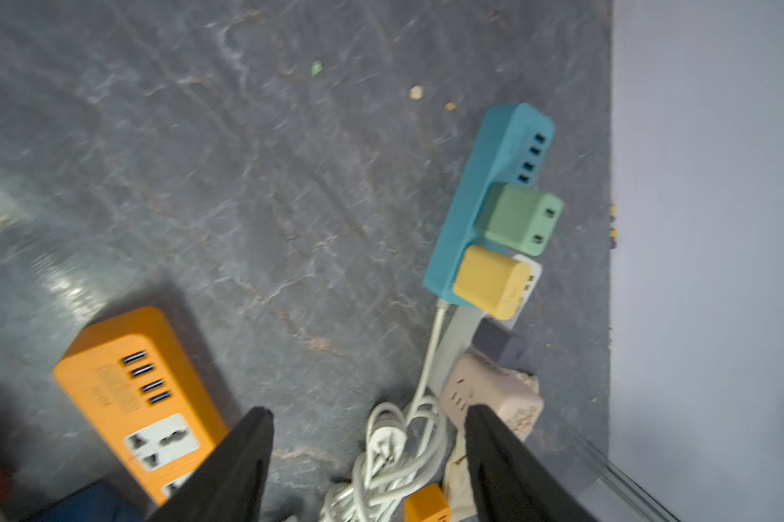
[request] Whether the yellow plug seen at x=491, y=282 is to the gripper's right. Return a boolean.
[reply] true
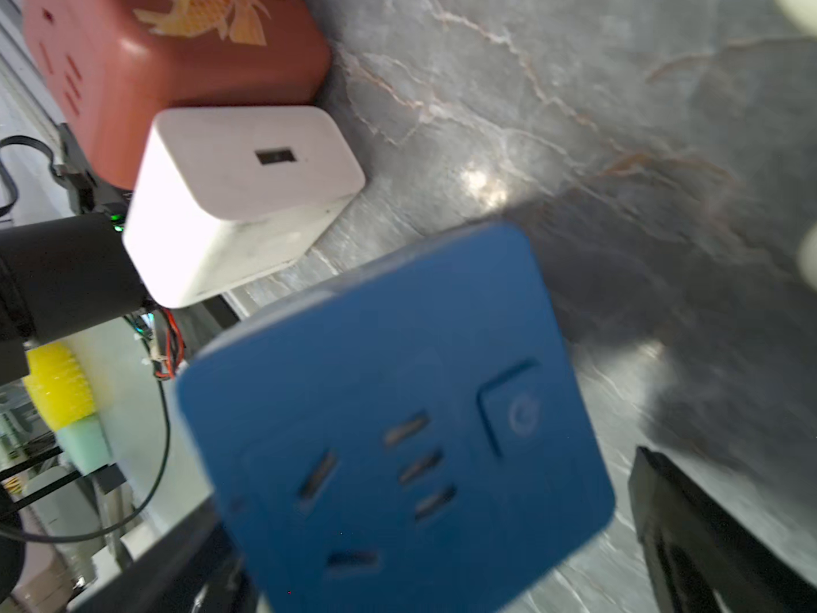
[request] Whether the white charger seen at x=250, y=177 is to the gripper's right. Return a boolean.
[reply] false
